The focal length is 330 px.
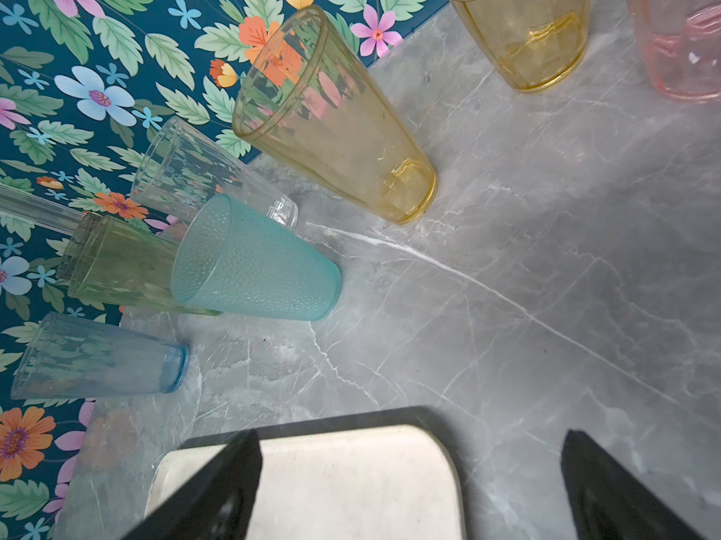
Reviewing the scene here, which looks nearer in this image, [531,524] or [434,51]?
[531,524]

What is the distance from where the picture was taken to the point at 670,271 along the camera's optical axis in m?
0.145

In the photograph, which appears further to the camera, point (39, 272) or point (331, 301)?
point (39, 272)

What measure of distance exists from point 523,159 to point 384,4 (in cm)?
28.6

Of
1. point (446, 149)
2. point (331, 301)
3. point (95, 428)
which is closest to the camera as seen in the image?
point (446, 149)

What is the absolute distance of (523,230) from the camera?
206mm

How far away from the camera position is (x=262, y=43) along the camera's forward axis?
434 millimetres

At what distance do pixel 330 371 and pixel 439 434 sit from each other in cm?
11.3

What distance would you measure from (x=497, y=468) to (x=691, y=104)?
0.222m

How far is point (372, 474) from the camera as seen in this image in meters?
0.226

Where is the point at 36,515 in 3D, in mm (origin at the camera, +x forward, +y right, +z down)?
(654, -538, 387)

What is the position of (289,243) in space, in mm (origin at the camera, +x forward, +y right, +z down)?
(273, -54, -20)

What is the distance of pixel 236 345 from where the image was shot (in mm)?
410

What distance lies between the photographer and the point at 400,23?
0.395 meters

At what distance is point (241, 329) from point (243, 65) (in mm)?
329

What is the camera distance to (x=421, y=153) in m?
0.254

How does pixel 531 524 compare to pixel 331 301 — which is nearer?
pixel 531 524

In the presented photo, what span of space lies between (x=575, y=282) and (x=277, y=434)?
0.273 metres

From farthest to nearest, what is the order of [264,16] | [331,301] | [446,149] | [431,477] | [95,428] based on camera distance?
[95,428], [264,16], [331,301], [446,149], [431,477]

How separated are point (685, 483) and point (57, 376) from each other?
51.1 centimetres

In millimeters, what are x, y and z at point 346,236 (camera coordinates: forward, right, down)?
(333, -11, -32)

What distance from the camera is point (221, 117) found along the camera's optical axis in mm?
540

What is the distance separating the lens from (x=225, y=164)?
1.137ft
